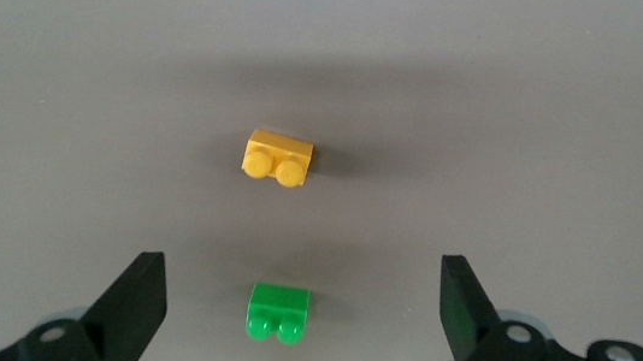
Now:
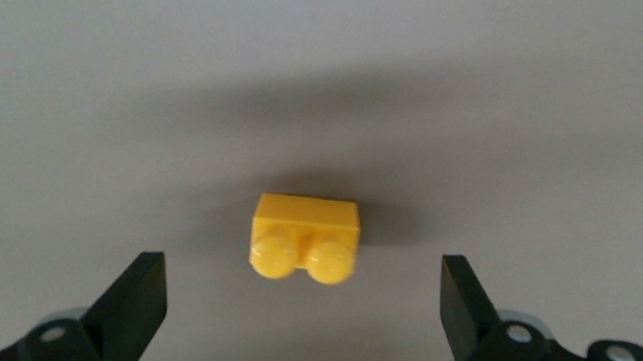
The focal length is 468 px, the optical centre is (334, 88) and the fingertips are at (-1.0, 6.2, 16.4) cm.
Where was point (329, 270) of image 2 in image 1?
[288, 177]
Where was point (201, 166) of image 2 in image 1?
[220, 105]
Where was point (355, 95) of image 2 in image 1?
[325, 75]
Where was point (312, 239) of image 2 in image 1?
[282, 159]
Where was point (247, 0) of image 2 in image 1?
[265, 7]
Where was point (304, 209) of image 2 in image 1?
[280, 142]
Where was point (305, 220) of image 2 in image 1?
[279, 148]
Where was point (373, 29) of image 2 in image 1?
[342, 36]
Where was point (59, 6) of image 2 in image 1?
out of view
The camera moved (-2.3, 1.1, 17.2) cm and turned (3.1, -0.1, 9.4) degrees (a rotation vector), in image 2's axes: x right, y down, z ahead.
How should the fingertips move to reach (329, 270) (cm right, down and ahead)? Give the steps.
In image 1: (288, 177)
Lens distortion: small
With the camera's turn undone = (288, 177) rotated by (-3.1, 0.1, -9.4) degrees = (306, 210)
Parallax in y = 210 - 270 = -60 px
Pixels from centre = 210 - 88 = 122 px
Depth = (focal length · move down - pixels from centre · move ahead) / parallax = (468 · 1.1 - 122 · 17.2) / (-60) = (514.8 - 2098.4) / (-60) = -1583.6 / (-60) = 26.4 cm
Right of the camera = (x - centre x) · depth / focal length = (329 - 334) · 26.4 / 468 = -0.3 cm
Down from the camera = (y - centre y) · depth / focal length = (270 - 88) · 26.4 / 468 = 10.3 cm
Offset = (right, down, depth) - fingertips = (-0.3, 10.3, 26.4) - (-1.0, 6.2, 16.4) = (0.7, 4.1, 10.0) cm
If I closed now, would that point be between the fingertips? no
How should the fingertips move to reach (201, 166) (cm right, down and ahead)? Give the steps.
In image 1: (220, 105)
Lens distortion: small
With the camera's turn undone = (220, 105) rotated by (-3.1, 0.1, -9.4) degrees = (227, 149)
Parallax in x = 227 - 201 = 26 px
Pixels from centre = 227 - 334 = -107 px
Depth = (focal length · move right - pixels from centre · move ahead) / parallax = (468 · (-2.3) - (-107) · 17.2) / 26 = (-1076.4 - (-1840.4)) / 26 = 764 / 26 = 29.4 cm
Right of the camera = (x - centre x) · depth / focal length = (201 - 334) · 29.4 / 468 = -8.4 cm
Down from the camera = (y - centre y) · depth / focal length = (166 - 88) · 29.4 / 468 = 4.9 cm
Offset = (right, down, depth) - fingertips = (-8.4, 4.9, 29.4) - (-1.0, 6.2, 16.4) = (-7.4, -1.3, 13.0) cm
If I closed now, would that point be between the fingertips? no
